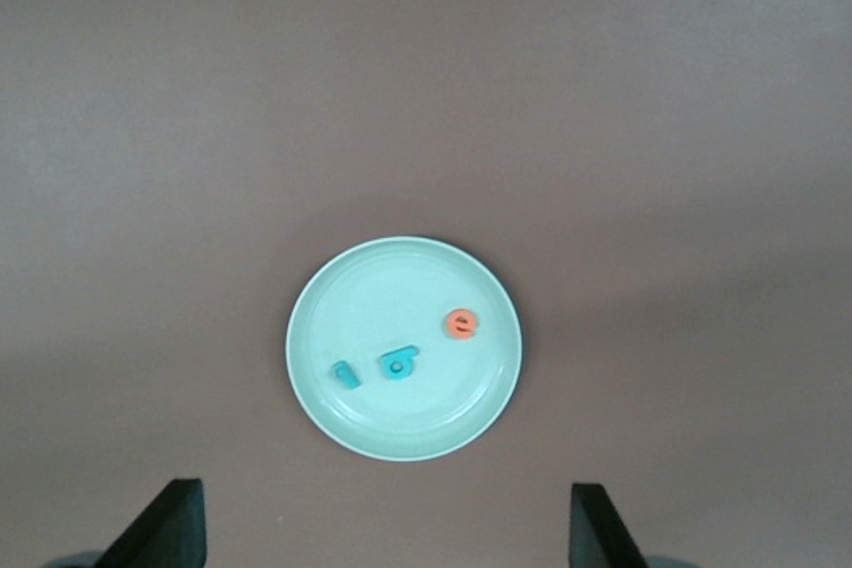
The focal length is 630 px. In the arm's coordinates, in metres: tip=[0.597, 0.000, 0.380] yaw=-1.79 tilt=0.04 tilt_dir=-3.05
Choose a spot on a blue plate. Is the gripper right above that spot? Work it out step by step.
Blue plate: pixel (404, 332)
Spot straight below the gripper: (412, 272)
Offset right in the picture: about -0.008 m
Offset up in the picture: about -0.053 m
Picture right, in the arm's axes = (cos(yaw), sin(yaw)) = (cos(-1.79), sin(-1.79)) = (-0.217, -0.976)
Picture up, in the arm's axes = (-sin(yaw), cos(yaw)) = (0.976, -0.217)
Move = offset right * picture right + offset up * picture up = -0.008 * (-0.217, -0.976) + (-0.053) * (0.976, -0.217) = (-0.050, 0.019) m
New position = tip + move = (0.597, 0.000) + (-0.050, 0.019) = (0.547, 0.019) m
Length of the move = sqrt((-0.050)^2 + 0.019^2) = 0.053 m
Lined up (within 0.02 m)? 0.053 >= 0.02, so no
